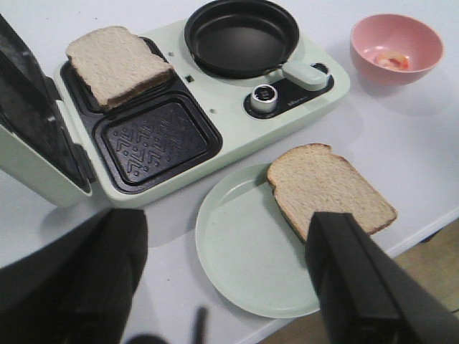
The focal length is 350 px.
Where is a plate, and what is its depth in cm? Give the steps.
Position in the image: (251, 254)
Edges: (220, 181), (279, 317)
Apparent span = √((279 − 220)² + (317 − 181)²) = 148 px
Physical span ≈ 16.5 cm
Distance = focal length × physical span ÷ apparent span = 350 × 16.5 ÷ 148 = 39.0 cm
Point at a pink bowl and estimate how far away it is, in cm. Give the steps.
Position in the image: (410, 46)
Edges: (351, 49), (443, 49)
Apparent span = 443 − 351 = 92 px
Physical span ≈ 13.5 cm
Distance = focal length × physical span ÷ apparent span = 350 × 13.5 ÷ 92 = 51.4 cm
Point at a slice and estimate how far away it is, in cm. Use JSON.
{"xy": [311, 179], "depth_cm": 42.5}
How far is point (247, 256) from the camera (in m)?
0.401
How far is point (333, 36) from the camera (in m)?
0.625
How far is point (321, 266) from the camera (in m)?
0.098
